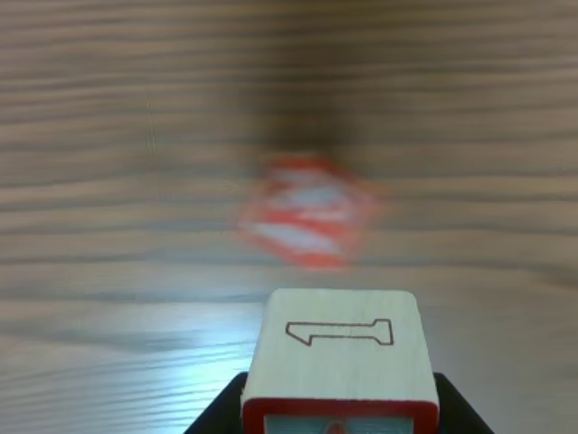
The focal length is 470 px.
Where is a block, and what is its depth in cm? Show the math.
Location: (339, 398)
Endpoints: (243, 391), (436, 391)
Span in pixels = 436 − 243 = 193 px
Real span ≈ 2.8 cm
Depth = focal length × real span / span in pixels = 470 × 2.8 / 193 = 6.8 cm
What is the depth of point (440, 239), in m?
0.188
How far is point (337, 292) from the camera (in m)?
0.092
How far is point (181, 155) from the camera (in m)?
0.176
